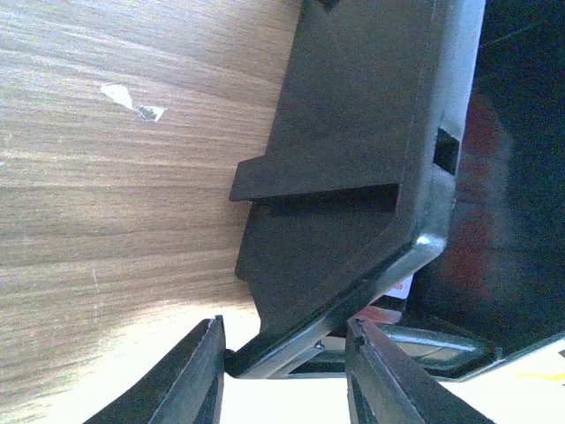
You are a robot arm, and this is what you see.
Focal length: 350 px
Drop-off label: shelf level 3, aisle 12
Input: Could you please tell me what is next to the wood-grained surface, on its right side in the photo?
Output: A black, tray-like object is to the right of the wood-grained surface.
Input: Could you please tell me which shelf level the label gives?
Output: The label gives shelf level 3.
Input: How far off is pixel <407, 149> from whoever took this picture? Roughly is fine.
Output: Estimated at 3 inches.
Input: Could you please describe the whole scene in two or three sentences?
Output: A black, tray-like object with a raised rim and an open interior lies at an angle across the right side of the view. A brown wood-grained surface with a few small pale marks fills the left side. Two dark gripper fingers reach in from the bottom edge, close to the corner of the black object.
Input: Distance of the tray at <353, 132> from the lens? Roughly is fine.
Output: I'd estimate 3 inches.
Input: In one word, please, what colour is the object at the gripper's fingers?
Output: Black.
